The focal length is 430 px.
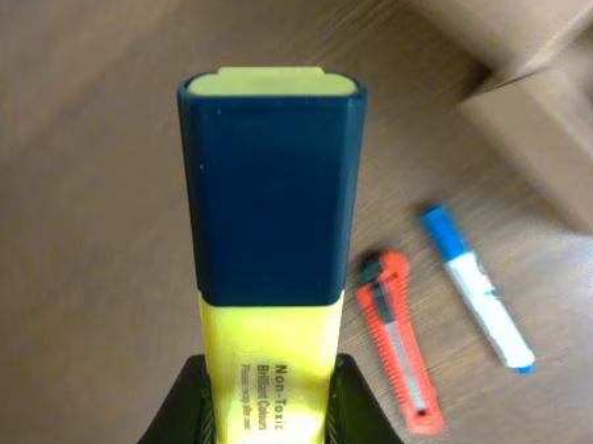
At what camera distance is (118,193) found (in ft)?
1.077

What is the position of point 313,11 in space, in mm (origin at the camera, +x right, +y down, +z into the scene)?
(11, -146, 297)

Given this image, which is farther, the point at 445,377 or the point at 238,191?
the point at 445,377

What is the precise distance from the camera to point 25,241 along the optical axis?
1.117ft

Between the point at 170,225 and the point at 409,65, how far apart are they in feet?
0.690

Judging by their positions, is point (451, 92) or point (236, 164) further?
point (451, 92)

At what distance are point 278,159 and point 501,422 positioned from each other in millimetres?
358

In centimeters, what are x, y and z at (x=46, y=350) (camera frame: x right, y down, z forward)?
(-21.7, 11.1, 35.5)

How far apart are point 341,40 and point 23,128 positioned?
0.254 m

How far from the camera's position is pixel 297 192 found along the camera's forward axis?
6.4 centimetres

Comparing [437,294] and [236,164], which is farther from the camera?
[437,294]

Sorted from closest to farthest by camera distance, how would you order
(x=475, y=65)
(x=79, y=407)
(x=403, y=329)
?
(x=475, y=65) < (x=403, y=329) < (x=79, y=407)

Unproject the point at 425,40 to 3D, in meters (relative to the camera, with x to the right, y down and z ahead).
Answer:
(0.087, -0.124, 0.295)

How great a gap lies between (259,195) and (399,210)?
264 mm

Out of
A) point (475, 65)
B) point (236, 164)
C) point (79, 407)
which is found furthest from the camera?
point (79, 407)

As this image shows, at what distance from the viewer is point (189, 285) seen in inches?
13.23

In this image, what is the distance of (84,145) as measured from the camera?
0.324 metres

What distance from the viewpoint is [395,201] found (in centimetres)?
31.4

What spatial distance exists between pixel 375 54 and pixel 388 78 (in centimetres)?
1.9

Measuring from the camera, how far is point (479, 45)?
0.293 m

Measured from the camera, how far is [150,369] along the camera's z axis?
0.350m

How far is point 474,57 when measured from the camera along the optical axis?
11.60 inches

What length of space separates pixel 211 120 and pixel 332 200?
0.069 ft
